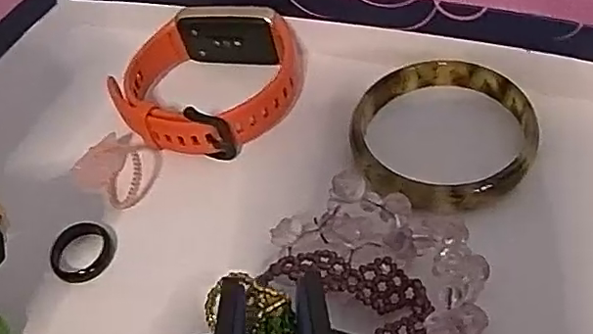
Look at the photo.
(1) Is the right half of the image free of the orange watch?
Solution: Yes.
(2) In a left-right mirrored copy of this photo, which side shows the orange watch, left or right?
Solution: Right.
